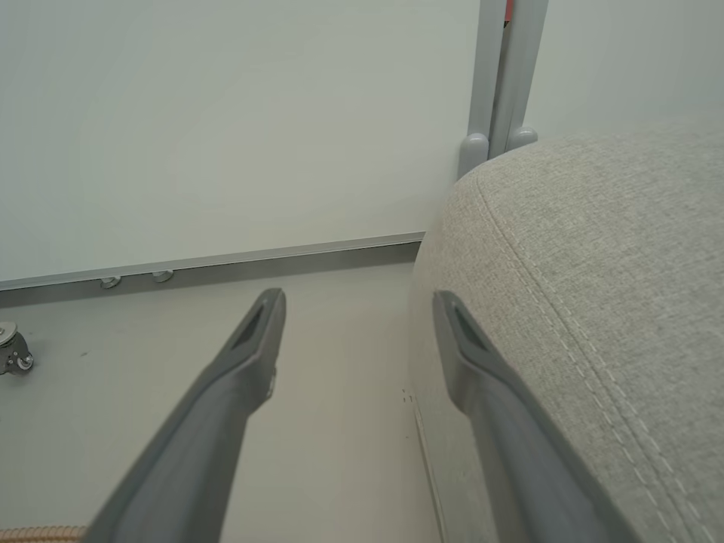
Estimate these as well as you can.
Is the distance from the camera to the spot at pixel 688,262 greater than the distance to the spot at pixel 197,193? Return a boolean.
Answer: false
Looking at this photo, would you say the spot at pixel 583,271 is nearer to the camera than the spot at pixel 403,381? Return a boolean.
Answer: true
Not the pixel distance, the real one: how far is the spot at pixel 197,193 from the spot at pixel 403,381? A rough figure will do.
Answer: Looks like 0.41 meters.
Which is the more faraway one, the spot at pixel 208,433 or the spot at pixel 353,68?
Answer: It's the spot at pixel 353,68.
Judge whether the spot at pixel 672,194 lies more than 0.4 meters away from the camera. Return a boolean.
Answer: false
